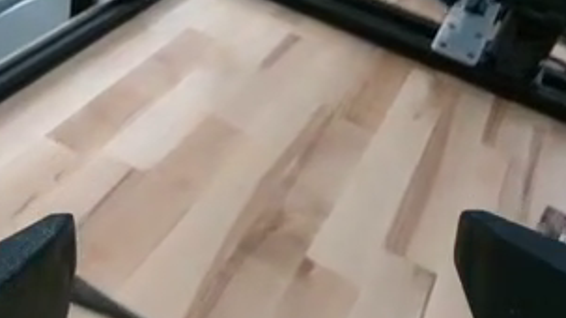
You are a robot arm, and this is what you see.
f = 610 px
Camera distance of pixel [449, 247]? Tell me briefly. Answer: The depth of pixel [449, 247] is 47.6 cm.
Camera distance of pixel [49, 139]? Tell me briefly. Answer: The depth of pixel [49, 139] is 45.3 cm.
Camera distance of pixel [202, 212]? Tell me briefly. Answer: The depth of pixel [202, 212] is 43.9 cm.
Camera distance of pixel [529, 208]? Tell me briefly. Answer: The depth of pixel [529, 208] is 53.3 cm.
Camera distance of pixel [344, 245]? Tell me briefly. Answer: The depth of pixel [344, 245] is 45.0 cm.
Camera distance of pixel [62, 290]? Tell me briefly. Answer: The depth of pixel [62, 290] is 9.6 cm.
